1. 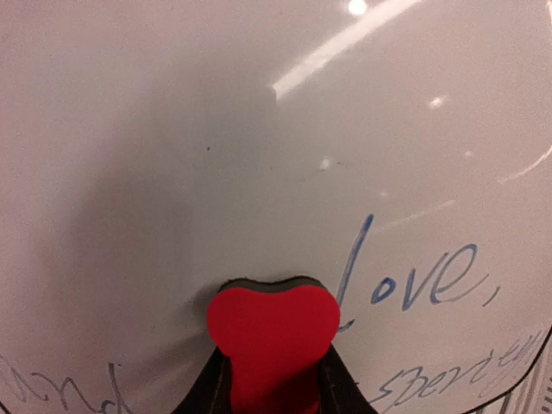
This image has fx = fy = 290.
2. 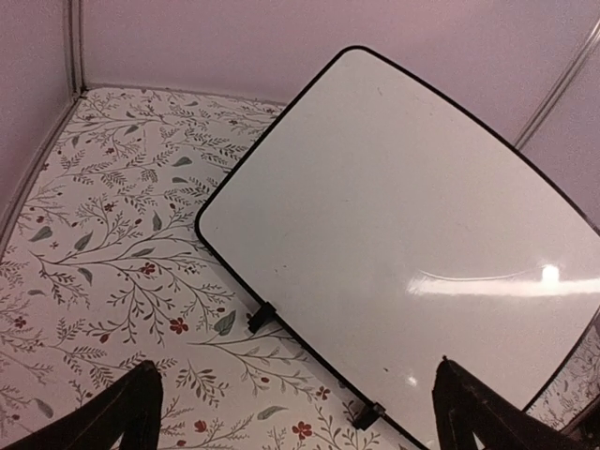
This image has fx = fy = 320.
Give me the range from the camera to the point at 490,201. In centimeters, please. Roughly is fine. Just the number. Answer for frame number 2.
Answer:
28
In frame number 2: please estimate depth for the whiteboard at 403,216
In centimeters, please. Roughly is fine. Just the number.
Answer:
30
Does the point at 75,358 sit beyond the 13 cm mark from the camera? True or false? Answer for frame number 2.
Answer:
True.
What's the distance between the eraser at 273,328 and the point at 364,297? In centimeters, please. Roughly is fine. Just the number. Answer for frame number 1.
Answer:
4
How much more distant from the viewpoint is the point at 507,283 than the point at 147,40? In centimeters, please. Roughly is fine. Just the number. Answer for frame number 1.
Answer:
4
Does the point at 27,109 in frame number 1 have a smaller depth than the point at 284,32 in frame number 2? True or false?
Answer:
True.
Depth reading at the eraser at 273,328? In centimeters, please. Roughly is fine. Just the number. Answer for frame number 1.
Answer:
8
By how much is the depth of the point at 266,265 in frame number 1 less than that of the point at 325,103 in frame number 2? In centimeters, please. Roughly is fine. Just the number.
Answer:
24
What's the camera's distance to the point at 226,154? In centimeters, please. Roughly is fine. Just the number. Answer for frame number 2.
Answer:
49
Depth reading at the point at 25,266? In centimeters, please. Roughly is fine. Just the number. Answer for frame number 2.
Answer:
27
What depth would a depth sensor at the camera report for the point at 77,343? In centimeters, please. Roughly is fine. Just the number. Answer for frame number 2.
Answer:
25
